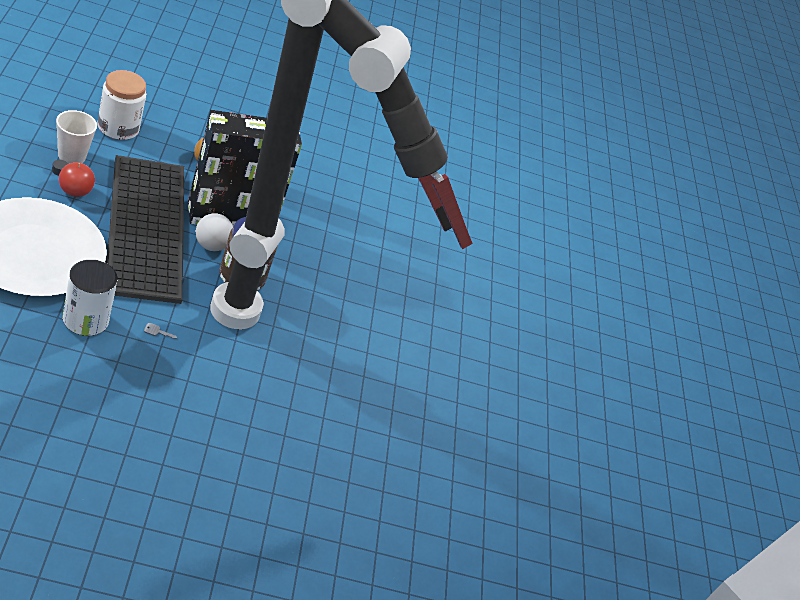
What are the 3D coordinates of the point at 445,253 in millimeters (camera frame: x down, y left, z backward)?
(-94, -92, -2254)

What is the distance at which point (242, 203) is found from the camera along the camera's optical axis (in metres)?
2.068

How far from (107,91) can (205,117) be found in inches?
9.83

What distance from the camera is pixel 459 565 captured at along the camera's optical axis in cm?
174.2

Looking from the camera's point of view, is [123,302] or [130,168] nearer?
[123,302]

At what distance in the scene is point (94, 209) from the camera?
2.030 metres

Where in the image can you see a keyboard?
(147, 229)

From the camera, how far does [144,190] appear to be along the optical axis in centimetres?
208.1

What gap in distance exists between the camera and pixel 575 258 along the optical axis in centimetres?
237.8

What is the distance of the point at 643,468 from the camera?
2012mm

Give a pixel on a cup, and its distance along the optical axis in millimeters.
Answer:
[74,135], 2032 millimeters

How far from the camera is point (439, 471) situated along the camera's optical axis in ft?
6.101

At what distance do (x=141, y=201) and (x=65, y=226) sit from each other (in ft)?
0.505

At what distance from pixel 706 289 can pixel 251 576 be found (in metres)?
1.285

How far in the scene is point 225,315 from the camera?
1913mm

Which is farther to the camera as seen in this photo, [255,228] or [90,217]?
[90,217]

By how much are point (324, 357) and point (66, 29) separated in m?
0.979

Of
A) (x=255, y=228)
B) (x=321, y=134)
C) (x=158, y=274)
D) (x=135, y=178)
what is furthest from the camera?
(x=321, y=134)

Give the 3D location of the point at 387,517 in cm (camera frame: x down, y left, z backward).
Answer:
(34.2, 2.0, -176.2)
